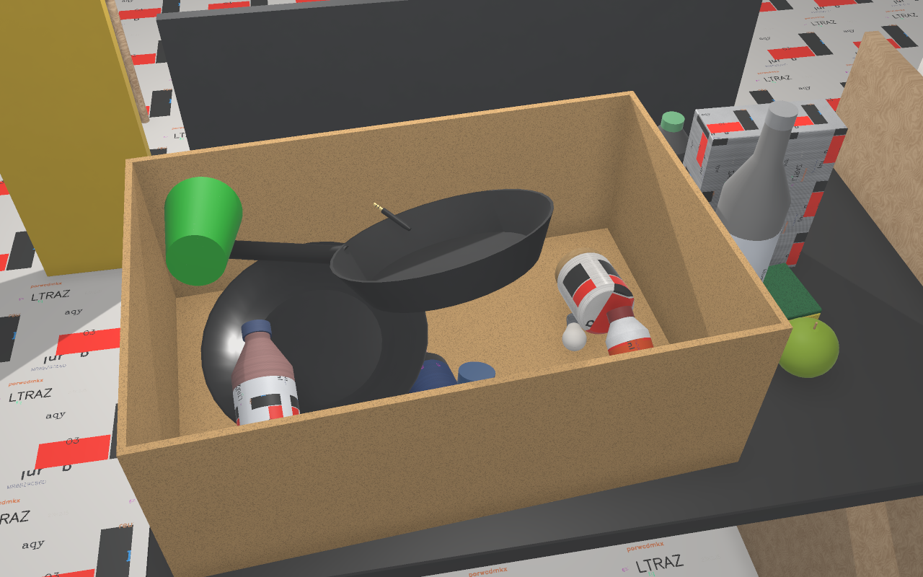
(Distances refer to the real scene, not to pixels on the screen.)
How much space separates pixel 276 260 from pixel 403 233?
0.146 m

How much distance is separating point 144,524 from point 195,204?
116.1cm

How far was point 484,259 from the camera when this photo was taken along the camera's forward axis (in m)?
0.818

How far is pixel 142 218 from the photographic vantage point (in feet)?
3.240

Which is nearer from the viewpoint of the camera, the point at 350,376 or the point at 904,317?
the point at 350,376

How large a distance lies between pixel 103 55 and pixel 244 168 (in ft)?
3.708

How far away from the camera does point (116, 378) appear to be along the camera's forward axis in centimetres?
212.7

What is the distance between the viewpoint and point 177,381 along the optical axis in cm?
103.5

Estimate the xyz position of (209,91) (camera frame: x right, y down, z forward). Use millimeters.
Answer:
(-417, -326, 1471)

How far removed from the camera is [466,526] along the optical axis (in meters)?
0.919

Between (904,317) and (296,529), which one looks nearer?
(296,529)

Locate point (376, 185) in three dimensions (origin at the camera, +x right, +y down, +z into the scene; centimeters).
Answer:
(-10.4, -12.6, 108.8)

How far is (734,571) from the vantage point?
179.3 centimetres

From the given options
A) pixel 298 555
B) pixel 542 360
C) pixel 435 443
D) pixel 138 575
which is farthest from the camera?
pixel 138 575

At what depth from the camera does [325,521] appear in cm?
85.9

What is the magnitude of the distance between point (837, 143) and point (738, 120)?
4.77 inches

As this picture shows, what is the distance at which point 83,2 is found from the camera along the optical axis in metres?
1.858

